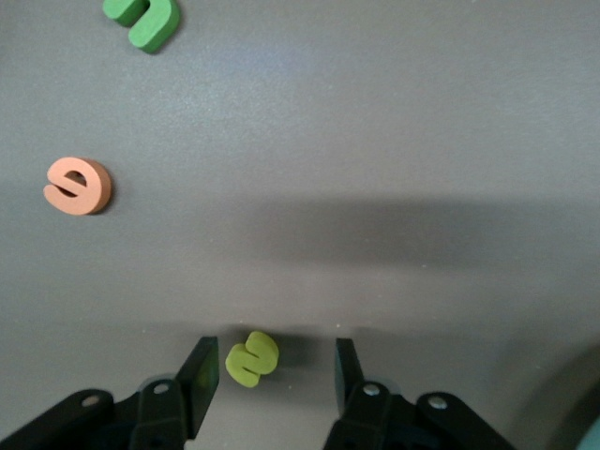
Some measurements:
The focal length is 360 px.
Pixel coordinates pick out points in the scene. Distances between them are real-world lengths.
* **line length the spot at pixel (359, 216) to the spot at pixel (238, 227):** 55 millimetres
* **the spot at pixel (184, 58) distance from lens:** 156 millimetres
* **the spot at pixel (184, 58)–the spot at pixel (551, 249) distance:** 183 millimetres
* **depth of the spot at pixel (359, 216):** 164 millimetres
